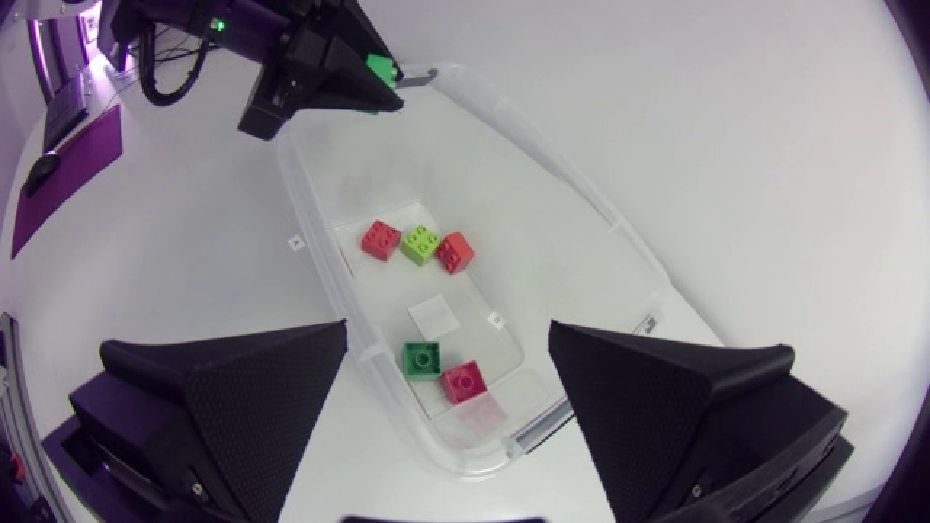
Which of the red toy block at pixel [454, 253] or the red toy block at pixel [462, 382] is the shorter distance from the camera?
The red toy block at pixel [462, 382] is closest.
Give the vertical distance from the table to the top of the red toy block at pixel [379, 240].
Its top is 2.6 cm up.
